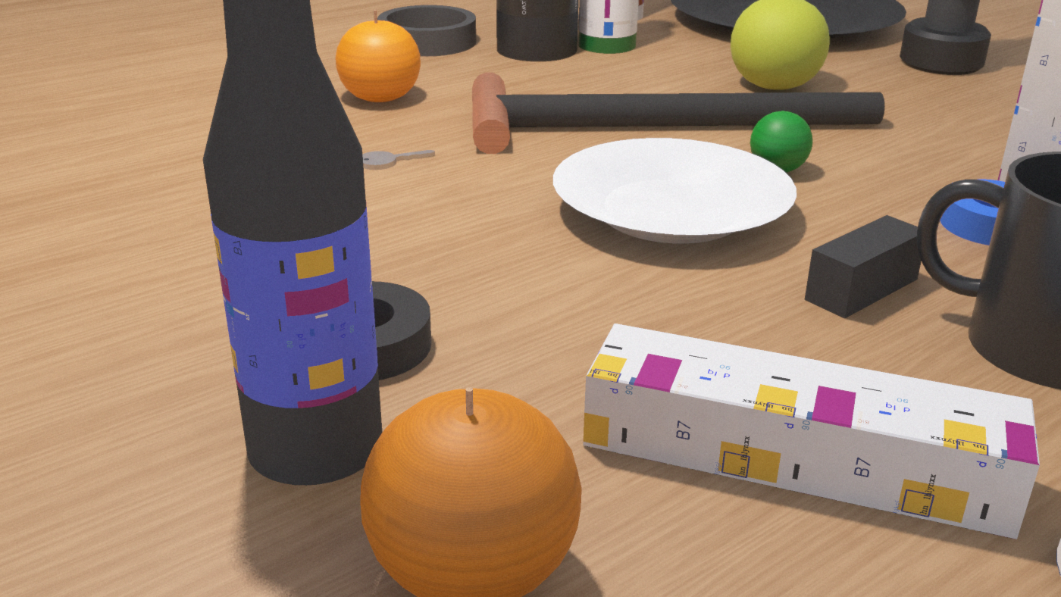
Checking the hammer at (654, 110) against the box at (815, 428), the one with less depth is the box.
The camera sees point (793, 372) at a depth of 461 millimeters.
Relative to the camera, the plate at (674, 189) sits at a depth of 718 millimeters.
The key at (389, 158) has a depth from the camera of 760 millimeters.
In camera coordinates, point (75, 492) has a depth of 446 millimeters.
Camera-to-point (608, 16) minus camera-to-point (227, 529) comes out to 556 millimeters.
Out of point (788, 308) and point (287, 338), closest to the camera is point (287, 338).
